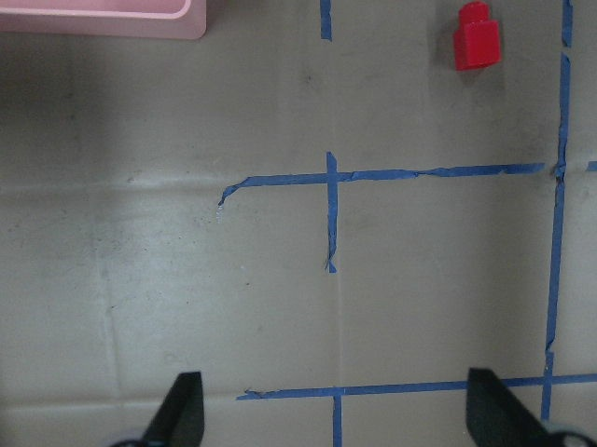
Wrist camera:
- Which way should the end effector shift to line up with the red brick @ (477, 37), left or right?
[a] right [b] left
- a
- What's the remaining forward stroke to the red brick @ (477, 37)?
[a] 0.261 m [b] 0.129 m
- a
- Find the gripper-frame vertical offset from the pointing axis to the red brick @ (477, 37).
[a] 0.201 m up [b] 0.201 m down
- a
